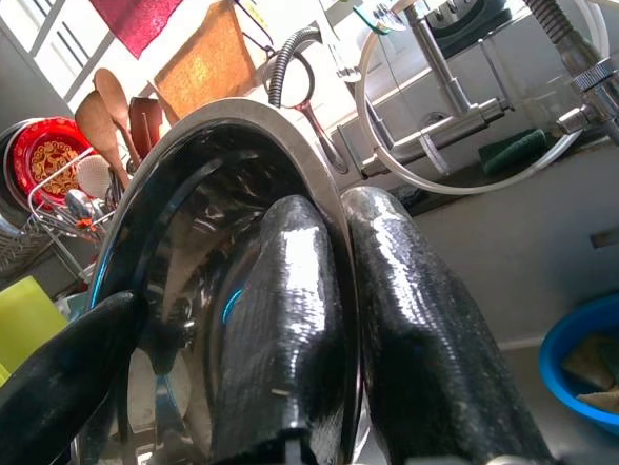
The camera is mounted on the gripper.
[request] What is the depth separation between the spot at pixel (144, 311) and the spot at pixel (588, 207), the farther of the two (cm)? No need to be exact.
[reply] 26 cm
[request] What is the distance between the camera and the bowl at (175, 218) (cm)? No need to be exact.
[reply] 17 cm
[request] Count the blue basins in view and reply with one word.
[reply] One
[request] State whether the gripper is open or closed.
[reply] The gripper is closed on the rim of a shiny metal bowl.
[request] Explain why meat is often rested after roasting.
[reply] Resting lets the juices settle back into the meat so that fewer run out when it is sliced.
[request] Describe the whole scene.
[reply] Shiny black gripper fingers hold the rim of a large metal bowl in a bright kitchen. Wooden spoons and a red item with a gold pattern sit in a rack on the left, with an orange board and a red cloth above. Metal pipes and a pale hose run along the wall on the right, and a blue basin is at the right edge.
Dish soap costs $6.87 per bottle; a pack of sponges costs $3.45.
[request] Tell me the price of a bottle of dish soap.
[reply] A bottle of dish soap costs $6.87.
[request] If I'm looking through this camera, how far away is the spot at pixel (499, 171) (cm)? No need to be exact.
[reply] 44 cm
